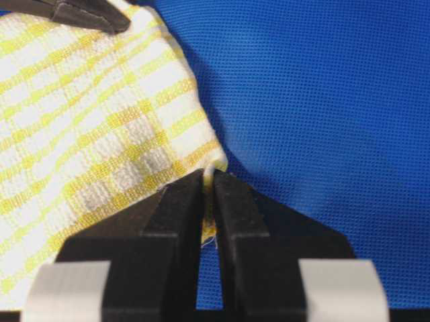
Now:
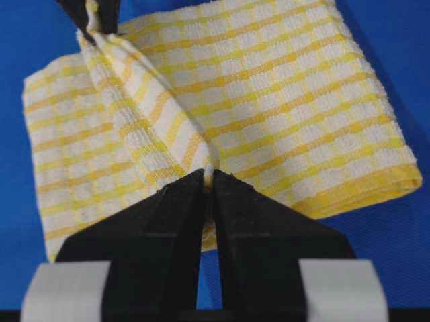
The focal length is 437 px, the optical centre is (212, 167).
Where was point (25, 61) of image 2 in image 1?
out of view
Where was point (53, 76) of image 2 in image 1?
out of view
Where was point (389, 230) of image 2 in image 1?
out of view
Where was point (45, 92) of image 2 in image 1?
out of view
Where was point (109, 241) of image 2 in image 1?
on the gripper
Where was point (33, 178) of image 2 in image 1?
out of view
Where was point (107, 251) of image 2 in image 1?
on the gripper
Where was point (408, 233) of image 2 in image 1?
out of view
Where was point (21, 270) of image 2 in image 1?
out of view
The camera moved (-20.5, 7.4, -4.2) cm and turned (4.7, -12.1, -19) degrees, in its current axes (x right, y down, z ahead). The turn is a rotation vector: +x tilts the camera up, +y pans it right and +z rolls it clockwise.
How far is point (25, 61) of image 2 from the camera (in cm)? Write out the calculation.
Match in image 1: out of view, so can't triangulate
Depth by eye ≈ 28.1 cm
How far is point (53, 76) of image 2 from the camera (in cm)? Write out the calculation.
Match in image 1: out of view, so can't triangulate
Depth by eye ≈ 25.4 cm
